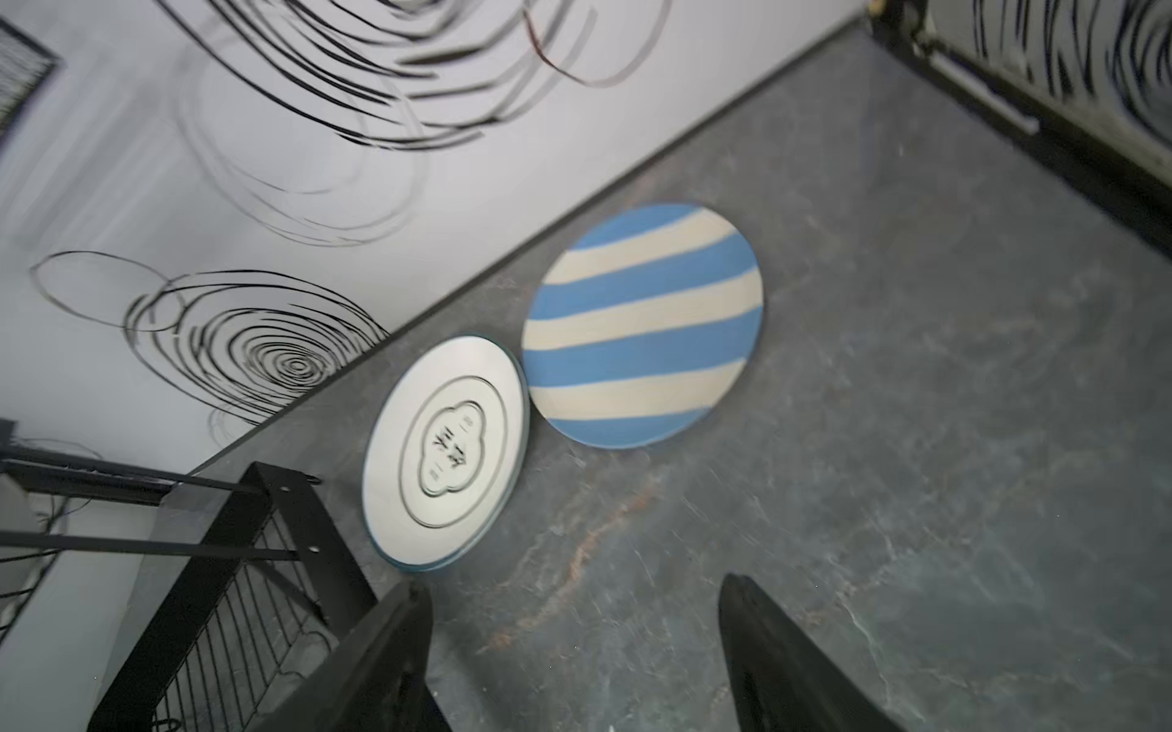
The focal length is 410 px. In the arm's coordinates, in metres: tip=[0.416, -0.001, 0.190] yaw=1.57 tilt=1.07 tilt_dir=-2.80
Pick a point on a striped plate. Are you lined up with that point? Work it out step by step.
Striped plate: pixel (644, 313)
Spot straight below the gripper: (742, 605)
Gap right in the image ≈ -0.037 m
Gap up in the image ≈ 0.190 m
Image right, in the arm's axes = (cos(yaw), sin(yaw)) = (cos(1.57), sin(1.57)) = (0.001, 1.000)
Image up, in the arm's axes = (-sin(yaw), cos(yaw)) = (-1.000, 0.001)
Move = gap right × image right + gap up × image up = -0.037 × (0.001, 1.000) + 0.190 × (-1.000, 0.001) = (-0.190, -0.037) m
Target = tip + move = (0.416, -0.001) + (-0.190, -0.037) = (0.226, -0.038) m
Length of the move = √((-0.190)² + (-0.037)²) = 0.194 m
Lined up (within 0.02 m)? 0.194 ≥ 0.02, so no
